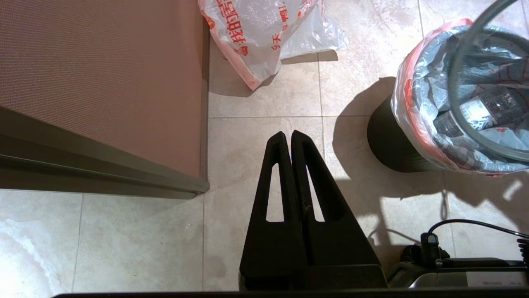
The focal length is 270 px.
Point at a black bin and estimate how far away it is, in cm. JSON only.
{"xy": [388, 140], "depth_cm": 59.2}
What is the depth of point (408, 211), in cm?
68.2
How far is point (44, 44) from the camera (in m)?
0.17
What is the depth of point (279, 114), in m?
0.74
